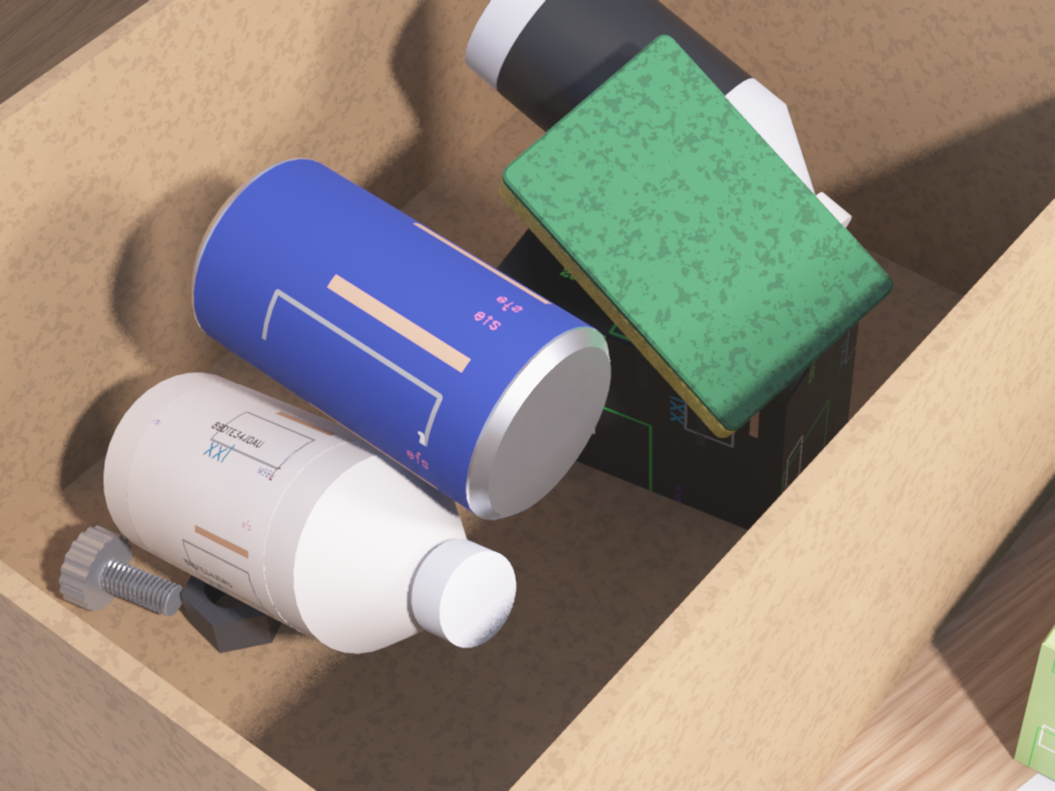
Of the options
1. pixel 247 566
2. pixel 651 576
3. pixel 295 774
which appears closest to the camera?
pixel 247 566

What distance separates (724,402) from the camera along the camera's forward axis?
2.185ft

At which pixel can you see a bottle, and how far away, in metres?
(299,518), 0.637 metres

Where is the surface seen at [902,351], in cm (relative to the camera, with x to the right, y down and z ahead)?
(14.6, -1.7, 81.5)

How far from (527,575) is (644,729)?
0.219m

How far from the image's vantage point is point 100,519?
2.547 feet

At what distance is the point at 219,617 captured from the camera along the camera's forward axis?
0.723 meters

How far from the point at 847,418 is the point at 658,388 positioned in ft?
0.312

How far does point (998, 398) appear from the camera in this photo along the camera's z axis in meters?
0.653

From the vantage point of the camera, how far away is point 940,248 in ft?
2.707

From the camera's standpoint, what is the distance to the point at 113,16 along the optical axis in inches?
86.98

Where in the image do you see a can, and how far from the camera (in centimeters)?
(401, 336), 61.2 centimeters

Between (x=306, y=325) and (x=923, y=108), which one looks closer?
(x=306, y=325)

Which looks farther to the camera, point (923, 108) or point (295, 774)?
point (923, 108)

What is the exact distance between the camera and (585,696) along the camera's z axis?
28.16 inches

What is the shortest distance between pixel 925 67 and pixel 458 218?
0.210 m

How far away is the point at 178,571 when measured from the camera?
759mm

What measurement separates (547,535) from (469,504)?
14.9 cm

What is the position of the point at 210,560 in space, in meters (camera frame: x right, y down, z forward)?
(-0.102, 0.053, 0.673)
